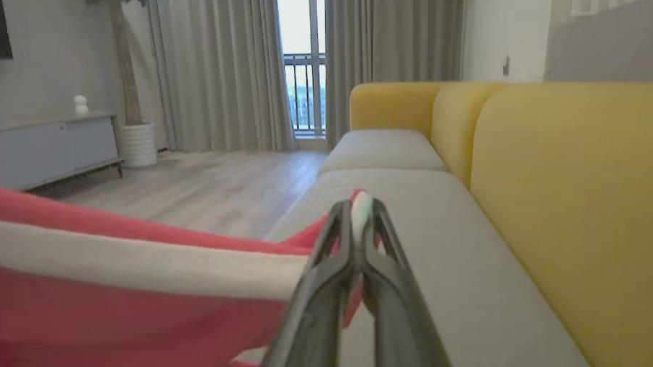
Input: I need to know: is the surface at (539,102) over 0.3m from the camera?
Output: yes
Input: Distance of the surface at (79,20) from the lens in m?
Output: 2.74m
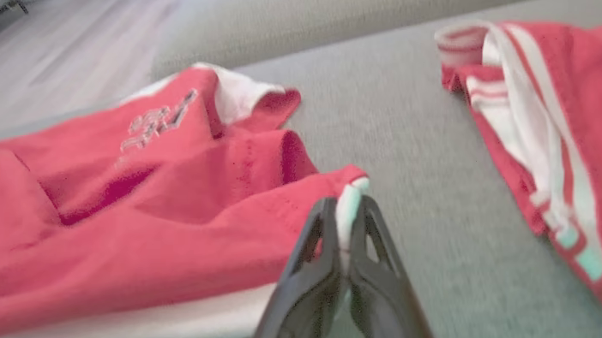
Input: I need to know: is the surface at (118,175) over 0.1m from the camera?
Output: yes
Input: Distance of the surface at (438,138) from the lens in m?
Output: 0.21m
